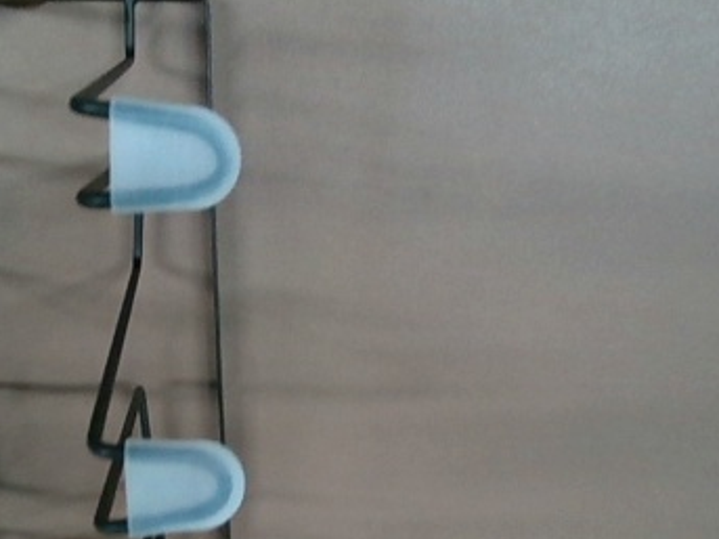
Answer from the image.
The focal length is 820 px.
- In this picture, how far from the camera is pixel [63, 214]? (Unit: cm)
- approximately 29 cm
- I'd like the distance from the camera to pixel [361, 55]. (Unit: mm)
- approximately 298 mm
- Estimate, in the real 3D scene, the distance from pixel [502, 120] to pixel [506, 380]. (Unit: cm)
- approximately 10 cm
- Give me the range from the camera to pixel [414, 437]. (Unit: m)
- approximately 0.33 m
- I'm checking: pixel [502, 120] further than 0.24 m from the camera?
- yes
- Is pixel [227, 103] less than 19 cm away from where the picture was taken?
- no
